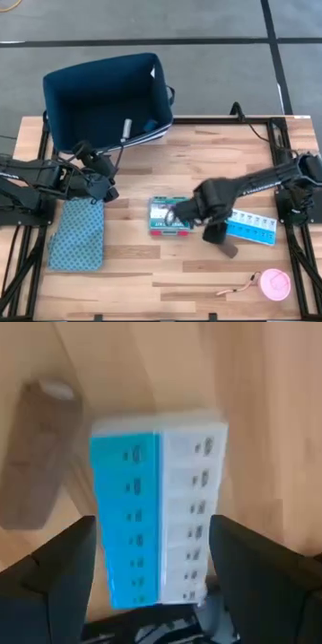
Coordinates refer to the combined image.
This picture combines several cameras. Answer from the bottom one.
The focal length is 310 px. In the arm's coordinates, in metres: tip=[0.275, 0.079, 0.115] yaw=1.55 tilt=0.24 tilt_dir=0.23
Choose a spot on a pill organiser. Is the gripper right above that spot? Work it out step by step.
Pill organiser: pixel (158, 512)
Spot straight below the gripper: (127, 395)
Offset right in the image: about 0.022 m
Offset up in the image: about -0.081 m
Image right, in the arm's axes = (cos(yaw), sin(yaw)) = (cos(1.55), sin(1.55)) = (0.021, 1.000)
Image up, in the arm's axes = (-sin(yaw), cos(yaw)) = (-1.000, 0.021)
Move = offset right * image right + offset up * image up = 0.022 * (0.021, 1.000) + (-0.081) * (-1.000, 0.021) = (0.081, 0.020) m
Target = tip + move = (0.275, 0.079) + (0.081, 0.020) = (0.356, 0.099) m
Length of the move = sqrt(0.081^2 + 0.020^2) = 0.083 m
Lined up (within 0.02 m)? 0.083 >= 0.02, so no
